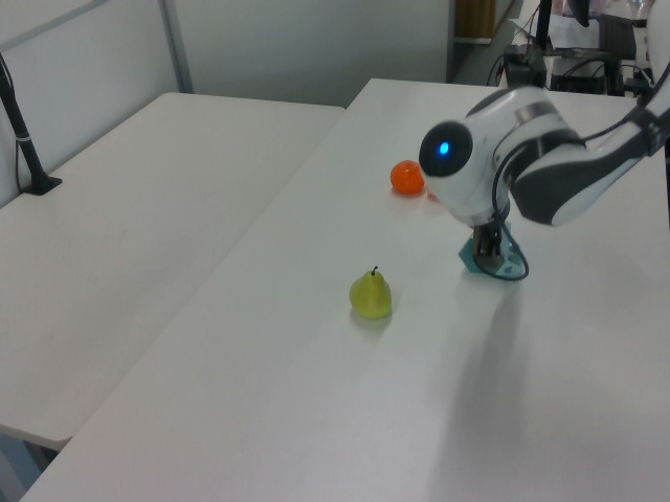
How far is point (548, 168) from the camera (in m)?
0.726
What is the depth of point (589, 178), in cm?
71.7
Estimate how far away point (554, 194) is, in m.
0.722
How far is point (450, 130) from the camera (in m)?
0.753
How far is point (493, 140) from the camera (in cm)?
75.8
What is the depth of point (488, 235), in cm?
95.8
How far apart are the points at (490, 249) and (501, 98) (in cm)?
25.5
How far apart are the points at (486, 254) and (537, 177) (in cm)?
24.4
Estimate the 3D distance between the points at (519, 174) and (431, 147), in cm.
10.7
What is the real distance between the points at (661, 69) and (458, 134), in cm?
23.6
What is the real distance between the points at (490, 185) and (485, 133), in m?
0.083
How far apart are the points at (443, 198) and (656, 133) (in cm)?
25.0
